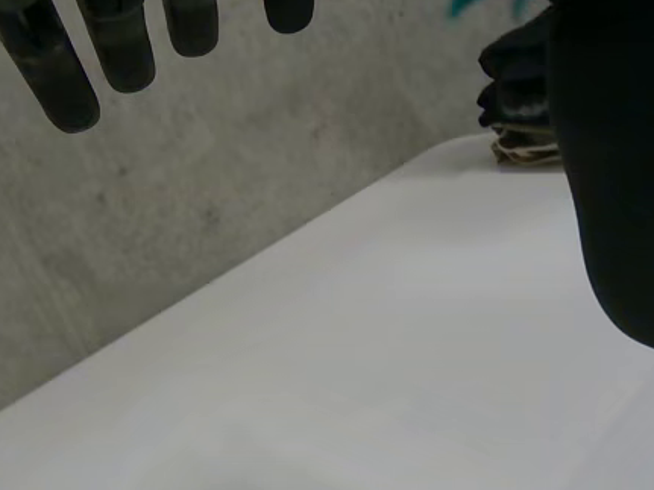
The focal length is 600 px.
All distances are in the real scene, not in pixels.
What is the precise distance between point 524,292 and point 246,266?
404 mm

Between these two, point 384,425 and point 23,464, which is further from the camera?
point 23,464

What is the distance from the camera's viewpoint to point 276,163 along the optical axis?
2.647ft

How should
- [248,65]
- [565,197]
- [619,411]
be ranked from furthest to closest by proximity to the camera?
[248,65]
[565,197]
[619,411]

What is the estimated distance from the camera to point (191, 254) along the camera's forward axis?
73.5cm

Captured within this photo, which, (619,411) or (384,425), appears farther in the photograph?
(384,425)

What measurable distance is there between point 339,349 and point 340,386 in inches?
2.01

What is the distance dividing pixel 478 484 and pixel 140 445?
0.838 feet

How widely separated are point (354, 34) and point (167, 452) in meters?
0.67

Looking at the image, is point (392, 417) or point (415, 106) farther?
point (415, 106)

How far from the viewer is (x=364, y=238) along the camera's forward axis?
0.67 metres

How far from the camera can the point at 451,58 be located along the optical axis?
1004mm

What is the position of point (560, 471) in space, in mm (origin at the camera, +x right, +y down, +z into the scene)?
(106, 103, 269)

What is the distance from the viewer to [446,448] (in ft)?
1.01

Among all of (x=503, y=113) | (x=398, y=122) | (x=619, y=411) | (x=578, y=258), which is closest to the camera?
(x=619, y=411)

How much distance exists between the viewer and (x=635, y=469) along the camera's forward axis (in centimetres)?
25.5

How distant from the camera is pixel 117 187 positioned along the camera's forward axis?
0.68 metres

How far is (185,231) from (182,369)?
0.811 ft

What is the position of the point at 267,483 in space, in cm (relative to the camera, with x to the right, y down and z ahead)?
(-3.4, 13.5, 33.3)

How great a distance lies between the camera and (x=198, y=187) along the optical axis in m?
0.74

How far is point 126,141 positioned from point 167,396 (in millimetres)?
331

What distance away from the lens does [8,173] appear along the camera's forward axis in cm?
60.8

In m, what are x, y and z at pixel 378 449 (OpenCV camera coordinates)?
(0.028, 0.114, 0.327)
